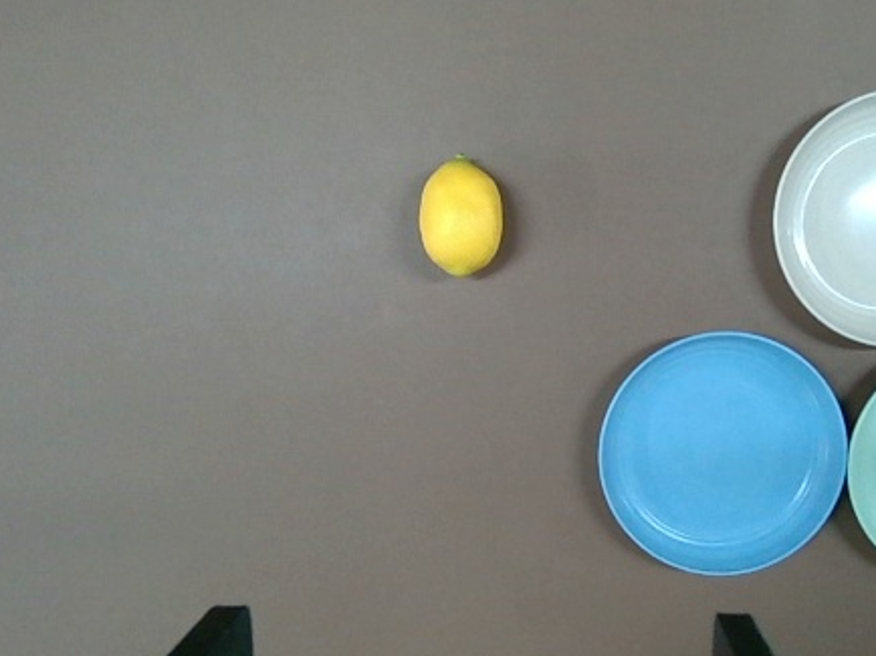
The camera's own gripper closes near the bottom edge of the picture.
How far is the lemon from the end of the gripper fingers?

about 448mm

